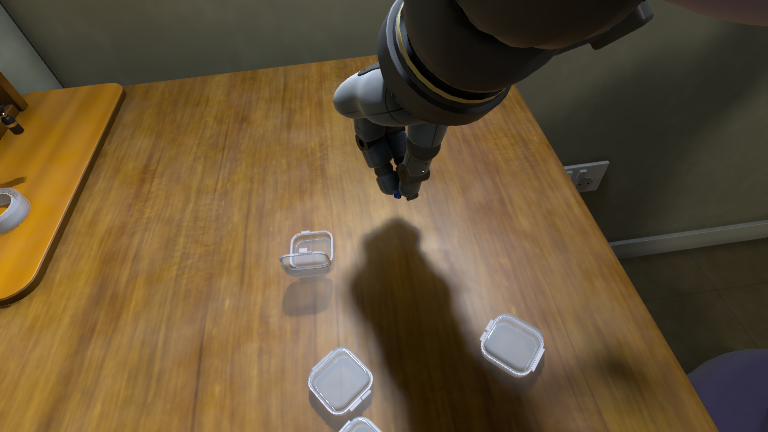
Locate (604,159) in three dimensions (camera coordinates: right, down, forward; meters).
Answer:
(0.465, -0.119, 0.878)

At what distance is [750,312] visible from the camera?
107.1 centimetres

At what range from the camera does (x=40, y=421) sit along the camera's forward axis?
0.28 meters

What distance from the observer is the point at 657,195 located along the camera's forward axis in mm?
1001

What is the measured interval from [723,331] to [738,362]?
27.7cm

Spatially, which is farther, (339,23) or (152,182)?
(339,23)

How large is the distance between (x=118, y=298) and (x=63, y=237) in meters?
0.10

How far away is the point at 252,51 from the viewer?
1.975ft

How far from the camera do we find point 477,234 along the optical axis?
35.3 cm

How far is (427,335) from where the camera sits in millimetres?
299

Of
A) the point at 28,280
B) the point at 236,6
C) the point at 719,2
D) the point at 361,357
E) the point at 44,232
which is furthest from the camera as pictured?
the point at 236,6

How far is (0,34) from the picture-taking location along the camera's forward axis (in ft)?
1.67

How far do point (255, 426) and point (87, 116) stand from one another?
0.42 metres

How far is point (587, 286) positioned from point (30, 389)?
0.41 meters

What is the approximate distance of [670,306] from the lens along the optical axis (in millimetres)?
1094

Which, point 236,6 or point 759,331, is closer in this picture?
point 236,6

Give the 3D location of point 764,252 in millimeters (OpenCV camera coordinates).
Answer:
(1078, 103, 1180)

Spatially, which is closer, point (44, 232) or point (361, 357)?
point (361, 357)

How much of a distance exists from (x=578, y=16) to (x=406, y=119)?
99 mm

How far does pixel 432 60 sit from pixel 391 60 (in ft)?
0.09

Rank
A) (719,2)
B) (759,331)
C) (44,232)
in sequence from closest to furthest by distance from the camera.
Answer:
(719,2) → (44,232) → (759,331)

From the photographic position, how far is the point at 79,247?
0.37 m

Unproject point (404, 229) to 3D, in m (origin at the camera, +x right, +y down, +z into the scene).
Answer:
(0.018, 0.012, 0.361)
